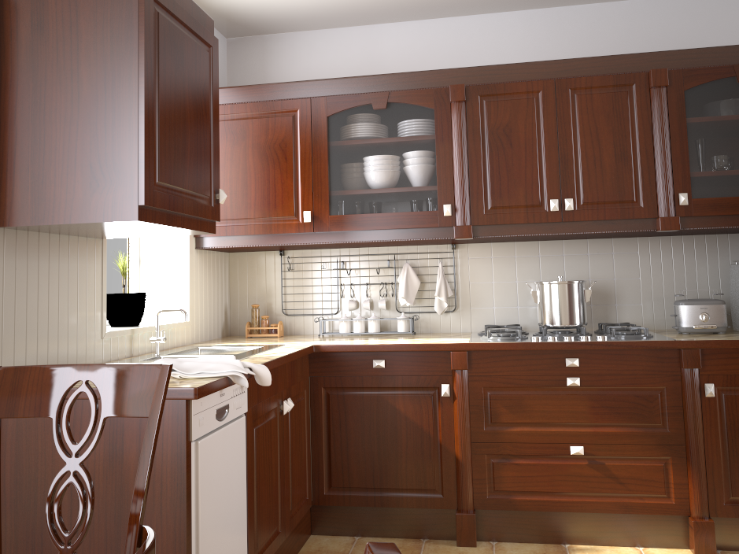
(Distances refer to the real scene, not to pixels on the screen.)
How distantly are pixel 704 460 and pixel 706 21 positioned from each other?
2.06 m

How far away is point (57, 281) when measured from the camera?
7.34 ft

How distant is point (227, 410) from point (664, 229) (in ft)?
6.28

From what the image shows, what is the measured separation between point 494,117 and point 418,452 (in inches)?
58.4

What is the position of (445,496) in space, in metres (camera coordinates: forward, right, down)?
(2.96, 0.31, 0.90)

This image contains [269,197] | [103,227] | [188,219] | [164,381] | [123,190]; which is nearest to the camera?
[164,381]

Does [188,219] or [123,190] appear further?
[188,219]

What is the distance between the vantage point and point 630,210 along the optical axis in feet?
9.69

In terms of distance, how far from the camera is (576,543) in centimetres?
289

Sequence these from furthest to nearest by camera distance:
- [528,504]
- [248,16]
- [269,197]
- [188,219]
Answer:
[248,16] → [269,197] → [528,504] → [188,219]

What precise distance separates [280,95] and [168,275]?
0.99 metres

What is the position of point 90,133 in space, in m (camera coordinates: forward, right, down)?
(1.91, -0.78, -0.40)

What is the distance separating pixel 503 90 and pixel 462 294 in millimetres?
1041

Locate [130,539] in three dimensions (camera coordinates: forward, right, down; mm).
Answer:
(1149, -384, 420)

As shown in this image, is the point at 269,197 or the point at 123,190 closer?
the point at 123,190

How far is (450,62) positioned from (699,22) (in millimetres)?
1219

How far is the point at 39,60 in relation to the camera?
1.94 meters

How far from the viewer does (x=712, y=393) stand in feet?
9.08

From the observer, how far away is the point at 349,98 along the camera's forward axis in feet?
10.4

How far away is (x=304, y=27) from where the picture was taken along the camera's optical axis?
11.9 ft

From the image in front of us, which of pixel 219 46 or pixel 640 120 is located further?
pixel 219 46

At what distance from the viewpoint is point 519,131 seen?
3.03 meters

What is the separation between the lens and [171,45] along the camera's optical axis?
205 centimetres
